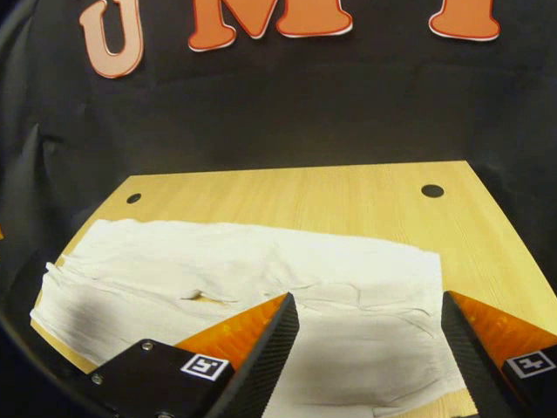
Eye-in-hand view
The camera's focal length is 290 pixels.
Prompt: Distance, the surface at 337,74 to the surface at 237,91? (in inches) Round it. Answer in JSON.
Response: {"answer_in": 10}

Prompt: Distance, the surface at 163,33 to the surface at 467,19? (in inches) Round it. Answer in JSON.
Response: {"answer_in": 27}

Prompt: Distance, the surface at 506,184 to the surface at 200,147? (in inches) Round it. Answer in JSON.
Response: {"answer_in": 36}

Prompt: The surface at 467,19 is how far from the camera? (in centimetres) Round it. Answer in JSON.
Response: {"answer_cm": 36}

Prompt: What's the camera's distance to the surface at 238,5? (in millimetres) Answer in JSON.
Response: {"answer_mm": 459}

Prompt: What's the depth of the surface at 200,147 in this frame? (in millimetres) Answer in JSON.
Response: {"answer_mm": 796}

